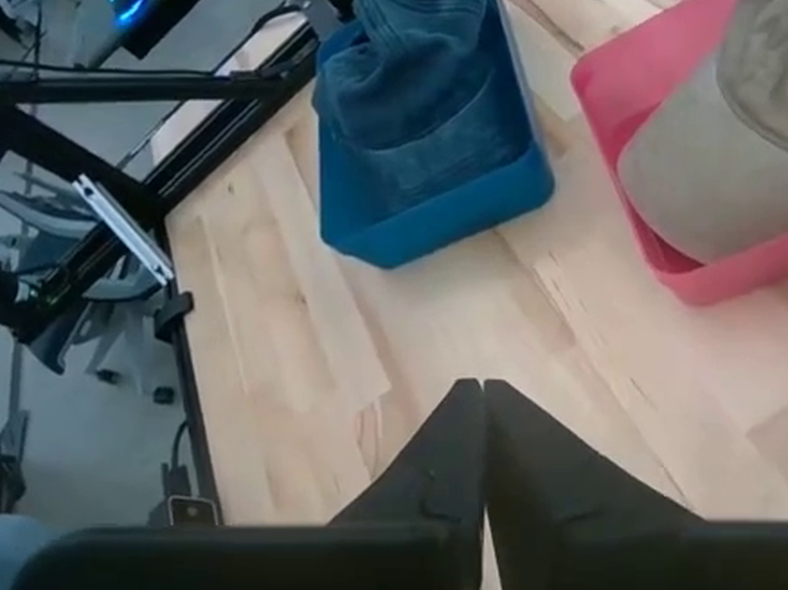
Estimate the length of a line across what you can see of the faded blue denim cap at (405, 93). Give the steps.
Actual span ≈ 15.3 cm
Edges: (319, 113), (493, 74)
Span in the image = √((493 − 319)² + (113 − 74)²) = 178 px
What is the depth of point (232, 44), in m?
0.831
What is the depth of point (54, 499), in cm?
209.6
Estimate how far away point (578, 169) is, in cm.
45.1
